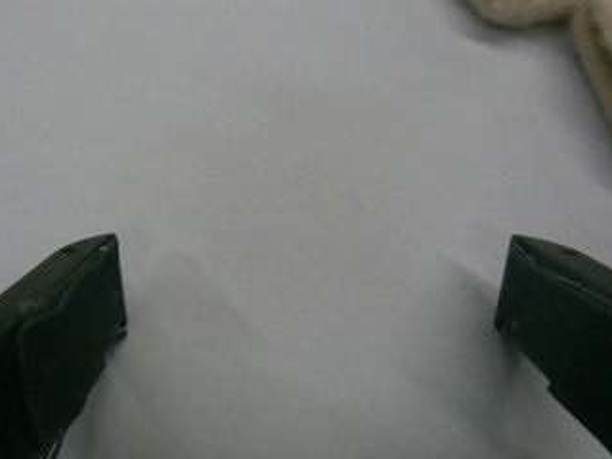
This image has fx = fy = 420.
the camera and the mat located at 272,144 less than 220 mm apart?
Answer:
Yep.
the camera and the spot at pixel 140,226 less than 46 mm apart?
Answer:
Nope.
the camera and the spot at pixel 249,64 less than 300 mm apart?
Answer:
Yep.
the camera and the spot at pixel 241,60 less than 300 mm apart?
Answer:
Yep.
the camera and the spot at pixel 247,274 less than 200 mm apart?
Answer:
Yep.
